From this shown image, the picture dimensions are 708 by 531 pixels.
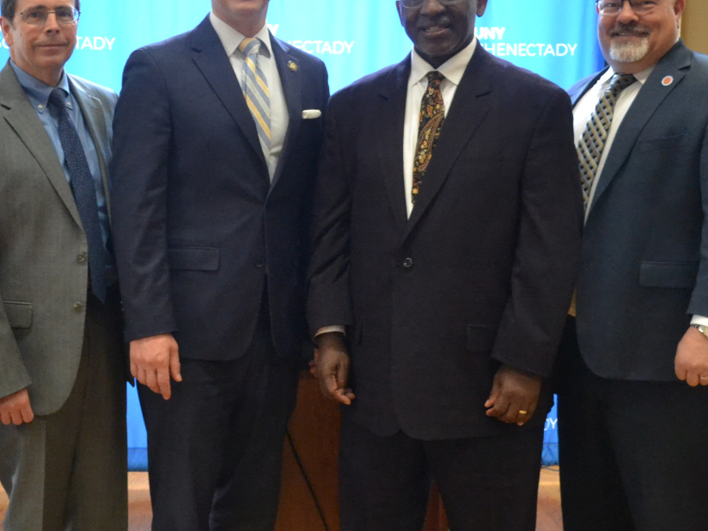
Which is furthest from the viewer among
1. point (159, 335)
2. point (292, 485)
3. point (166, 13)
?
point (166, 13)

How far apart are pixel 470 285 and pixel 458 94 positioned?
0.39m

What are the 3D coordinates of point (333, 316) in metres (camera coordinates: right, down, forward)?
(-0.05, 0.11, 2.30)

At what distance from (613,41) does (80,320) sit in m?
1.28

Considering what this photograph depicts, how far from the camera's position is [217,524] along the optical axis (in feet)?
8.28

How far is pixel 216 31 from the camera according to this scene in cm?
234

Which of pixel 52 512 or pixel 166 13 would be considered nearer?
pixel 52 512

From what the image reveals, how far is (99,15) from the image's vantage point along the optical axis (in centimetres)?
431

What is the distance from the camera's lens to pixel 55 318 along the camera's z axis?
7.35ft

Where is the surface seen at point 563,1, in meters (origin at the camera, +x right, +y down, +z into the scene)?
(0.88, -1.13, 4.81)

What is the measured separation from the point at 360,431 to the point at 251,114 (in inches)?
28.3

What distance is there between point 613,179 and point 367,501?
2.78 feet

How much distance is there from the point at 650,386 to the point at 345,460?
2.12 ft

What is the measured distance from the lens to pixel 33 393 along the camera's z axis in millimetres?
2242

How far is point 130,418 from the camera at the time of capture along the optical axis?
4.59m

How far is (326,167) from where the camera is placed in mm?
2333

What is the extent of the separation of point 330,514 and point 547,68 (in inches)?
103

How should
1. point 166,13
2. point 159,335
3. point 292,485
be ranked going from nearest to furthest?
point 159,335, point 292,485, point 166,13

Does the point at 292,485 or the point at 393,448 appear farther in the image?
the point at 292,485

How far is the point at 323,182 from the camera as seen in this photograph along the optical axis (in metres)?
2.33

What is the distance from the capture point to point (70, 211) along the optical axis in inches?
88.7

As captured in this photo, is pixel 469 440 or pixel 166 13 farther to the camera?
pixel 166 13

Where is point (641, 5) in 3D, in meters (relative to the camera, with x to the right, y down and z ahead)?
(0.59, -0.54, 2.35)
